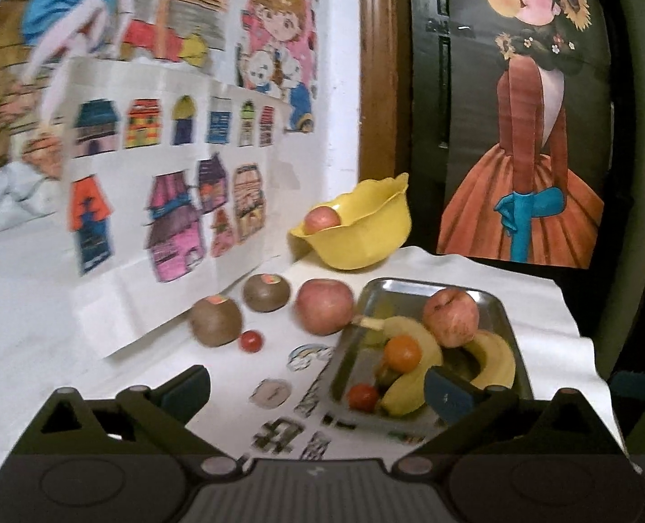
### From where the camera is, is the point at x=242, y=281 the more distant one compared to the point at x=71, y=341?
Yes

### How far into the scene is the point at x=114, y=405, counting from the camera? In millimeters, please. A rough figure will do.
82 mm

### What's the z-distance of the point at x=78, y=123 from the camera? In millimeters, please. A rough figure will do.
198 mm

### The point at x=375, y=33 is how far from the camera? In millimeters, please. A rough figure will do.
579 mm

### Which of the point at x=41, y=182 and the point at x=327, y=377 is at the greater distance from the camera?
The point at x=327, y=377

